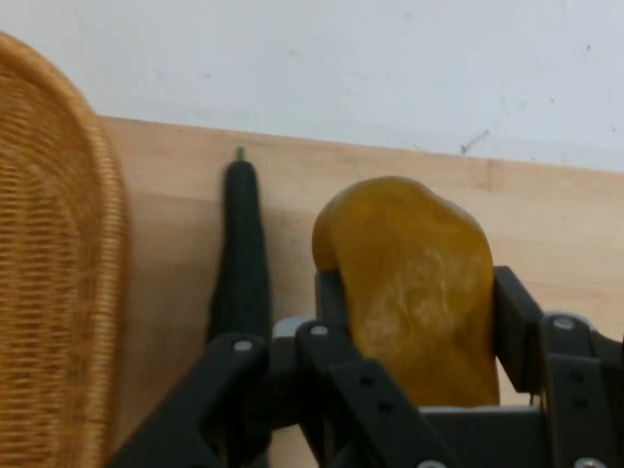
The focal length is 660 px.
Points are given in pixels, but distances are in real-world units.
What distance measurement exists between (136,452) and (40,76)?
0.889 feet

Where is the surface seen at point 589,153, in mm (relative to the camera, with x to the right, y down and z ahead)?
(164, -48, 398)

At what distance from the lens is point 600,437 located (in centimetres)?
9.9

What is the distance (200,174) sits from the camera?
0.393 meters

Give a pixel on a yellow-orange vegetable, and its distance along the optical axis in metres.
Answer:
[416, 296], 0.171 metres

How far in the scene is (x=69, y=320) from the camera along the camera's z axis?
35.7 centimetres

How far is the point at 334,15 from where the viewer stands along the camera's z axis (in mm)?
432

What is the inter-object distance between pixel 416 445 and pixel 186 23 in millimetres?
389

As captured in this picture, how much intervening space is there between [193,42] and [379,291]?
12.18 inches

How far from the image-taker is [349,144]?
0.399m

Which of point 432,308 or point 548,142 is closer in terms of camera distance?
point 432,308

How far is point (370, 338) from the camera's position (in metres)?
0.166

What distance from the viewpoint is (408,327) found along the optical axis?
16.8 centimetres

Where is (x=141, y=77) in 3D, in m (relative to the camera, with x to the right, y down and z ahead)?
(-0.109, -0.100, 0.426)

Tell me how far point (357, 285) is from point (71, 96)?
210mm

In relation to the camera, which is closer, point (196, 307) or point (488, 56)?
point (196, 307)

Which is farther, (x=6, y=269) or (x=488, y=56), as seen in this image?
(x=488, y=56)

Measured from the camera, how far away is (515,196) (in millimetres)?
387
